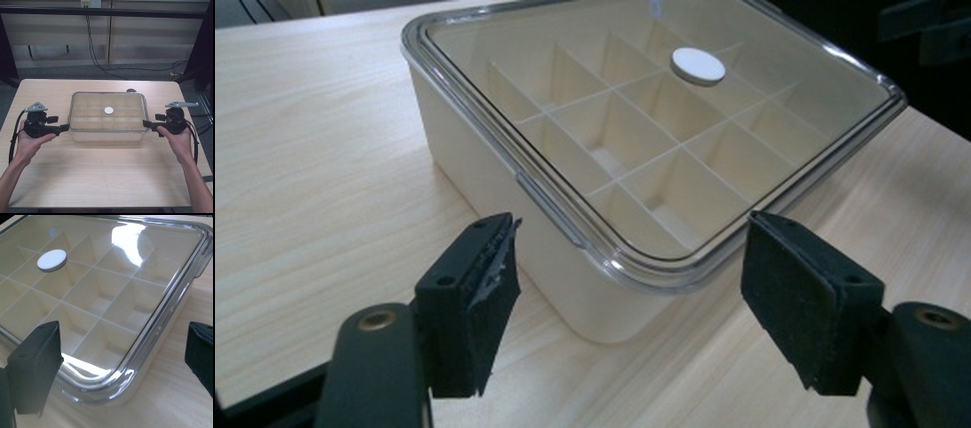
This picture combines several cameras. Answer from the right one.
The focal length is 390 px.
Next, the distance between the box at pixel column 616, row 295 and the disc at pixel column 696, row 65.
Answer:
16.3 cm
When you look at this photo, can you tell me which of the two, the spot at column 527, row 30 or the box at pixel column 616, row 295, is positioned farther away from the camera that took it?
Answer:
The spot at column 527, row 30
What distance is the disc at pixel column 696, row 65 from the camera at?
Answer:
24.1 cm
